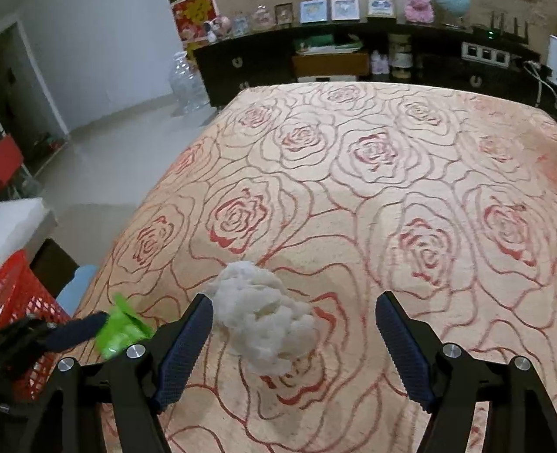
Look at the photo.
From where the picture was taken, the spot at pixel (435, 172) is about 9 inches away.
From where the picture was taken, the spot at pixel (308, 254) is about 8 inches away.
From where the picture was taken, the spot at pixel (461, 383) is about 2 inches away.
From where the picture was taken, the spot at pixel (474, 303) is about 6 inches away.
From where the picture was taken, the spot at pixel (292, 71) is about 46 inches away.
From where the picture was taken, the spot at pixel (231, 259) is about 9 inches away.
